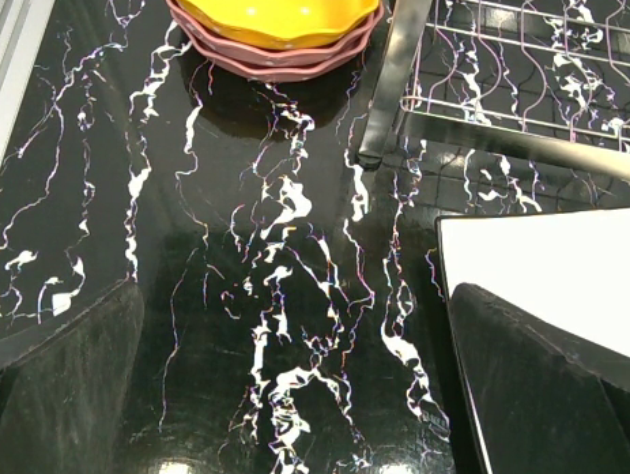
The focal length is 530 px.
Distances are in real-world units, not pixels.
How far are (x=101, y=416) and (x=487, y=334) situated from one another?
3.54 inches

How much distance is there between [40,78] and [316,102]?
0.244 m

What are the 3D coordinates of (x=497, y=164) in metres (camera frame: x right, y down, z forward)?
(0.156, -0.062, 0.454)

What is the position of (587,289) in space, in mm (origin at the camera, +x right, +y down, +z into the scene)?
(194, 37, 380)

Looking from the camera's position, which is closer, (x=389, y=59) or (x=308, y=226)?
(x=389, y=59)

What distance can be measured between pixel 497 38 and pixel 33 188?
17.29 inches

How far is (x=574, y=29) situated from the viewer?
1.736 ft

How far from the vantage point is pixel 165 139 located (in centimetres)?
44.1

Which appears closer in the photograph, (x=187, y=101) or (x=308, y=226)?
(x=308, y=226)

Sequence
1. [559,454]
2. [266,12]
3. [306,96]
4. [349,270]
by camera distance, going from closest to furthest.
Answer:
[559,454], [349,270], [266,12], [306,96]

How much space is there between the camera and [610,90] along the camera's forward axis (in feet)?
1.632

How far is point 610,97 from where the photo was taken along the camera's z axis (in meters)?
0.494

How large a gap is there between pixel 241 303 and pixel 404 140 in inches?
7.80

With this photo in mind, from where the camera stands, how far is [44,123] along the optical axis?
0.439m

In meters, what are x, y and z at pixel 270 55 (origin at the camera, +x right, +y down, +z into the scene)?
(-0.036, -0.146, 0.424)

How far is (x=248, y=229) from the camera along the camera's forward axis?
41.2 centimetres

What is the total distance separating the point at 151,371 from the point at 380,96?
0.248m

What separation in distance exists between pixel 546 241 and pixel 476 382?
289 mm

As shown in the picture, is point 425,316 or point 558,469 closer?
point 558,469

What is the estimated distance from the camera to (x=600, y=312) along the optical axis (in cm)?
37.4

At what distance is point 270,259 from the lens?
1.322 feet

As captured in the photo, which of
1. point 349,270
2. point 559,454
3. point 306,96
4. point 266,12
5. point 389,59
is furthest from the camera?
point 306,96

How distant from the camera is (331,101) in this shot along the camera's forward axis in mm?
469
